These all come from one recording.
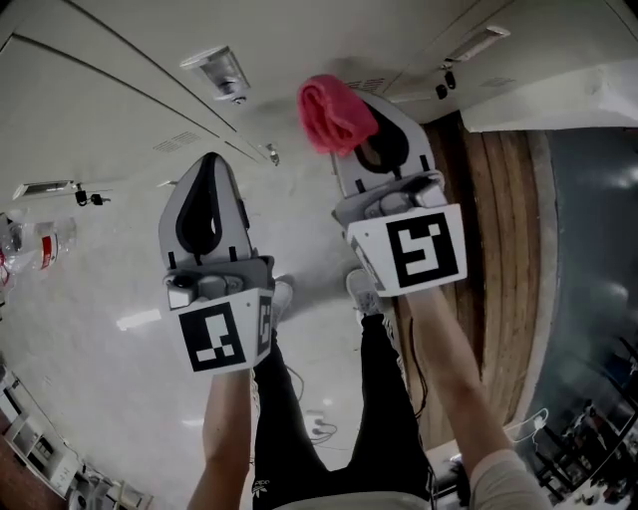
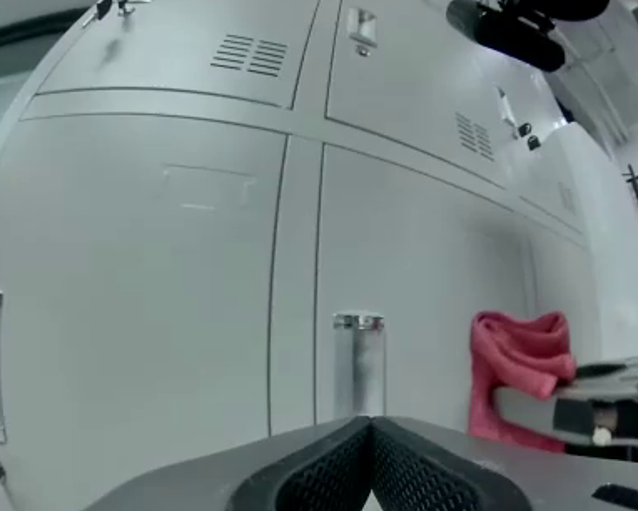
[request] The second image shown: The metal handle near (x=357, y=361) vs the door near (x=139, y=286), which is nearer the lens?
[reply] The door
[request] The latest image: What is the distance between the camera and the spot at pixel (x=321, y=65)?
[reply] 248 millimeters
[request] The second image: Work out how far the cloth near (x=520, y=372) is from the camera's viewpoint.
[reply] 104 millimeters
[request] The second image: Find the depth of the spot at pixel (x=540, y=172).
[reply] 348 millimeters
